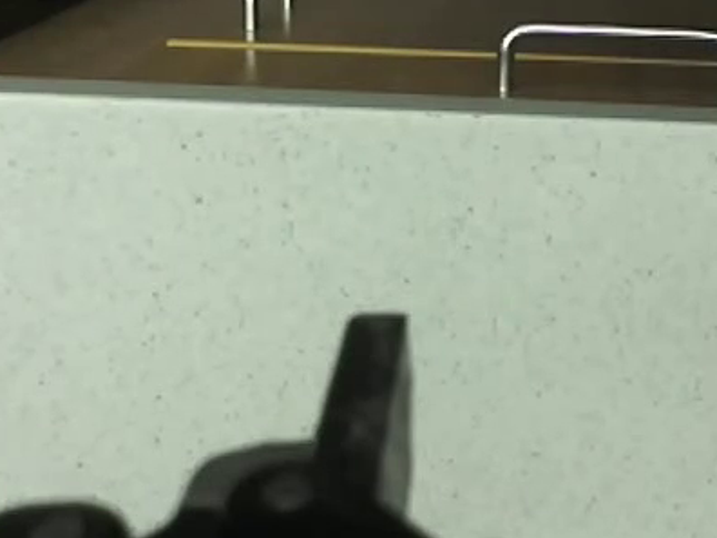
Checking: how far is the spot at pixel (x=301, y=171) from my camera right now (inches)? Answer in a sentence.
The spot at pixel (x=301, y=171) has a depth from the camera of 19.8 inches.
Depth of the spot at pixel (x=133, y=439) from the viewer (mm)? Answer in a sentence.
From where the picture was taken, the spot at pixel (x=133, y=439) is about 554 millimetres away.
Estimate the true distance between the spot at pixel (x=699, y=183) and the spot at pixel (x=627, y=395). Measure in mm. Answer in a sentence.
The real-world distance between the spot at pixel (x=699, y=183) and the spot at pixel (x=627, y=395) is approximately 90 millimetres.
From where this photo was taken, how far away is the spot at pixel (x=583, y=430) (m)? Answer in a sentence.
Seen from the camera, the spot at pixel (x=583, y=430) lies at a depth of 0.522 metres.
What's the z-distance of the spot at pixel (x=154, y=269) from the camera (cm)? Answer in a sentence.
Looking through the camera, the spot at pixel (x=154, y=269) is about 52.6 centimetres away.
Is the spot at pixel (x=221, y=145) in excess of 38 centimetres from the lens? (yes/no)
Yes.
